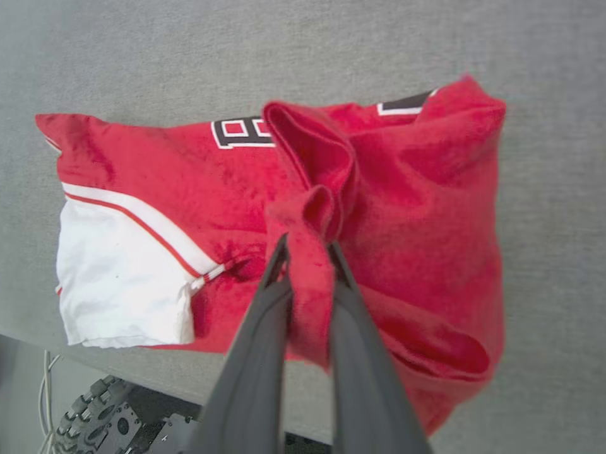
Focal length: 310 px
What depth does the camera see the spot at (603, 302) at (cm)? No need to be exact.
14 centimetres
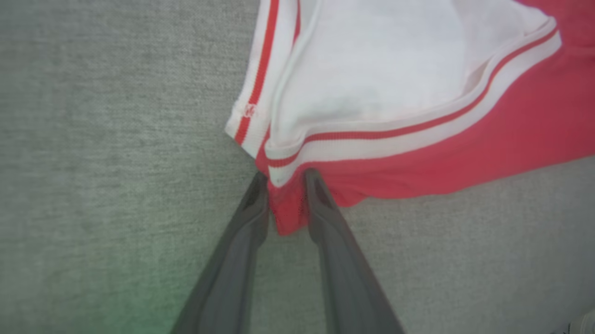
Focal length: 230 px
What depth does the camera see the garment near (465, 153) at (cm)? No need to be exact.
11 centimetres
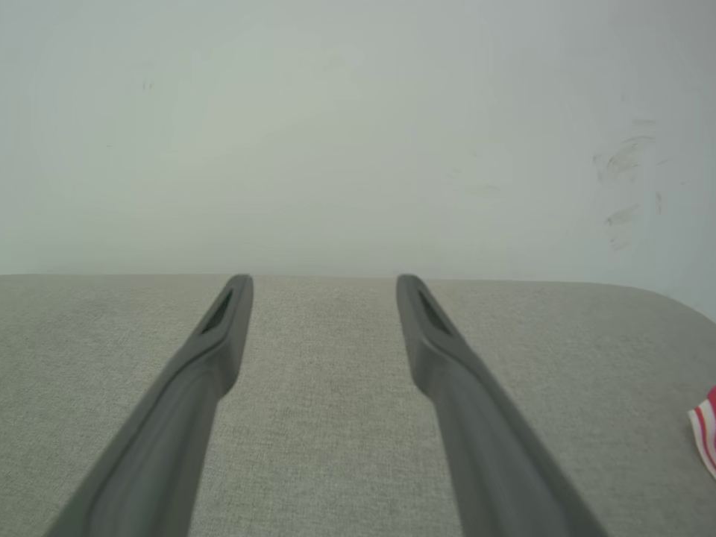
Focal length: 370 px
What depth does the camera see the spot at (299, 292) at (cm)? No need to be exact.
44 centimetres
